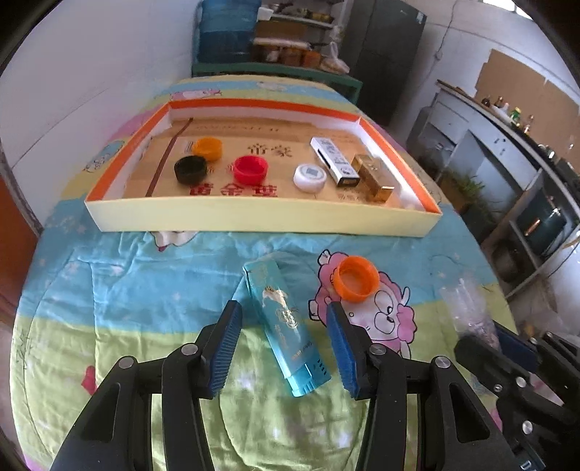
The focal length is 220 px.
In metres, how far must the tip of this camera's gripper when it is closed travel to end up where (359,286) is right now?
0.054

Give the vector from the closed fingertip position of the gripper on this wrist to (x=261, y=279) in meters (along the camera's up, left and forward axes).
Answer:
(0.016, 0.014, 0.001)

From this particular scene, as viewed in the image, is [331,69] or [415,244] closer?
[415,244]

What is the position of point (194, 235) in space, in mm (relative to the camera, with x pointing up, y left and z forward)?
(9, 66, 153)

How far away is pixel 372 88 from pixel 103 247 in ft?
7.605

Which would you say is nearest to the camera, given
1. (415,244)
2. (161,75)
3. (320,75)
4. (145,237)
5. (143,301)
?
(143,301)

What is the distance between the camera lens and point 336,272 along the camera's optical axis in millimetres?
142

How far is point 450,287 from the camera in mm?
165

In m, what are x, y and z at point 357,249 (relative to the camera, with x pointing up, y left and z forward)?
(-0.001, -0.056, 0.170)

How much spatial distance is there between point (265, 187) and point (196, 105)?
203mm

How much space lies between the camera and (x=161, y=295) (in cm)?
12.2

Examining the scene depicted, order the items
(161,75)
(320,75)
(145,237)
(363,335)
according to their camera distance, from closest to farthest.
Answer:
(363,335), (145,237), (161,75), (320,75)

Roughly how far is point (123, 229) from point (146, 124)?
0.472ft

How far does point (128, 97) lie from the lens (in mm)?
263

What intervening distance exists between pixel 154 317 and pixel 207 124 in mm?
263

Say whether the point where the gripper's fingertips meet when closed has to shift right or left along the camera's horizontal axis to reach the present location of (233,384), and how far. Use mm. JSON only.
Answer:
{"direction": "left", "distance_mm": 27}

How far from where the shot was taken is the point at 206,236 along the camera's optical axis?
0.502 feet

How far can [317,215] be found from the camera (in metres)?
0.154

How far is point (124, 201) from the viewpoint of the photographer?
11.8 centimetres

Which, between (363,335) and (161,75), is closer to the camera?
(363,335)

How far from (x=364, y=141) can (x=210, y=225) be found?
0.877 ft

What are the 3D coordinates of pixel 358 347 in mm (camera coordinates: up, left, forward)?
(-39, -29, 79)

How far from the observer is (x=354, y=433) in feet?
0.293

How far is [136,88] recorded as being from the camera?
0.925 feet

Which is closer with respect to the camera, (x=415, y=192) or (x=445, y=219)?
(x=415, y=192)

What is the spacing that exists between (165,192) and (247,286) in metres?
0.116

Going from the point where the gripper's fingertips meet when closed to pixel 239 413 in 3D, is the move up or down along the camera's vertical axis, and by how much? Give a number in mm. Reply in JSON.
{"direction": "down", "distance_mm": 51}
